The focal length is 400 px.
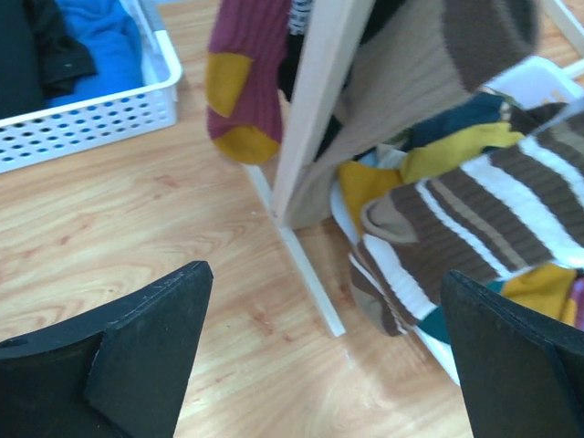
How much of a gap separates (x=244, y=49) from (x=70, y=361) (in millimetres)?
241

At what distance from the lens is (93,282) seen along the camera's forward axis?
1.304 ft

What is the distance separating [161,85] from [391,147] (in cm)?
22.5

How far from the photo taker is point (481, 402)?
3.99 inches

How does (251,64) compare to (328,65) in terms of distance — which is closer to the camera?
(328,65)

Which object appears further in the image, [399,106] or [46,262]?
[46,262]

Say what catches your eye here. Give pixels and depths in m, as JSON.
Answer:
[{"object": "brown striped sock", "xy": [561, 192], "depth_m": 0.152}]

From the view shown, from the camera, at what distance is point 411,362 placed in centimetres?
40.8

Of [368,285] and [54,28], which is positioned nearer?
[368,285]

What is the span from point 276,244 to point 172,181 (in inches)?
5.23

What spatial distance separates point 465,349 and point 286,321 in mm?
308

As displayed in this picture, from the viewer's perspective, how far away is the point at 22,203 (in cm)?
41.3

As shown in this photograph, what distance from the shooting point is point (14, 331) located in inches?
14.76

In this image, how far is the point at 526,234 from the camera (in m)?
0.178

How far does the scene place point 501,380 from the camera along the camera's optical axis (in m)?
0.090

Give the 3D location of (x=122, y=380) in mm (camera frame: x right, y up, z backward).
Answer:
(-37, -35, -89)

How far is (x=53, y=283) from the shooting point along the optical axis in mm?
393

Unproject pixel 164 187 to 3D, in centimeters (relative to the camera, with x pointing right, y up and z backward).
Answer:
(-13.7, 3.4, -43.9)
